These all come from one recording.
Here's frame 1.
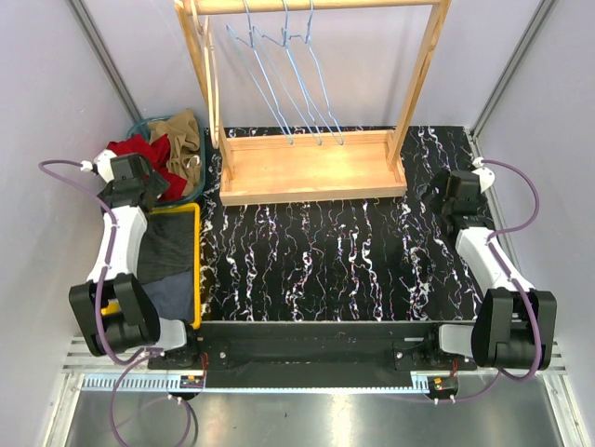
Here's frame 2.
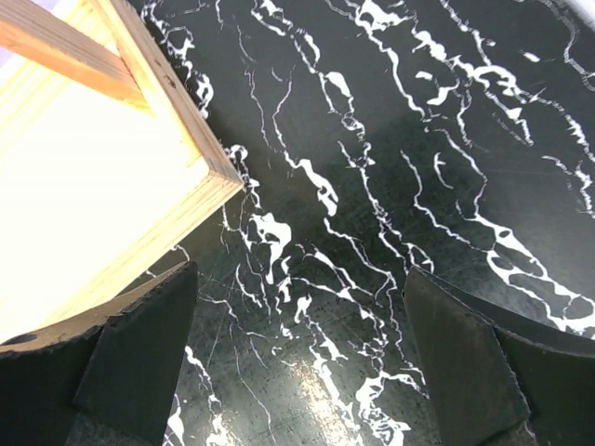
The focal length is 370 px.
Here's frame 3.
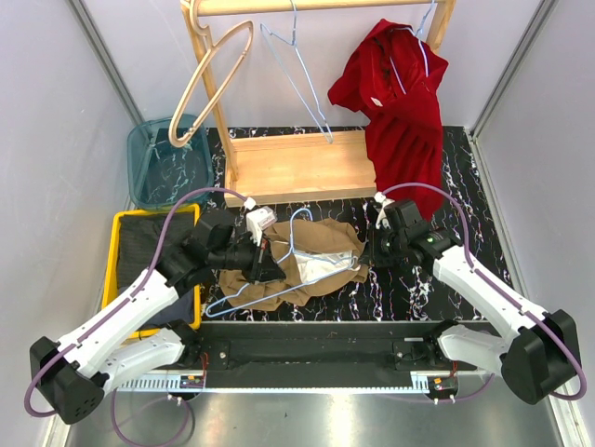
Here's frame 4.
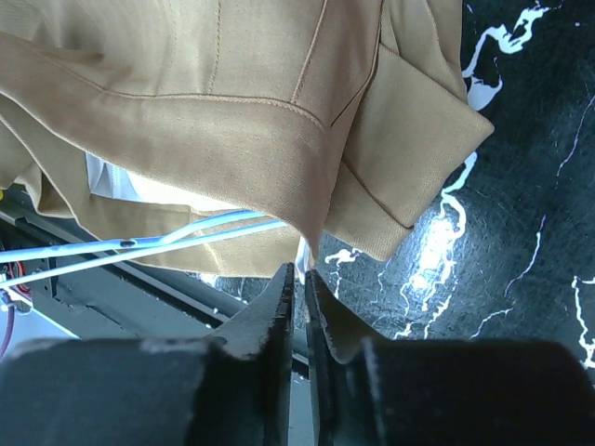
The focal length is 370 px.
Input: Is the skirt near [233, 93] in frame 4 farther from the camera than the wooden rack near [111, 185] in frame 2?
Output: No.
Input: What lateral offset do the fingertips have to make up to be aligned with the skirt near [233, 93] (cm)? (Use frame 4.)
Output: Left 2.4 cm.
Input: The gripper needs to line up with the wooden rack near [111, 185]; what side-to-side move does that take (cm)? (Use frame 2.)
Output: Left 18.2 cm.
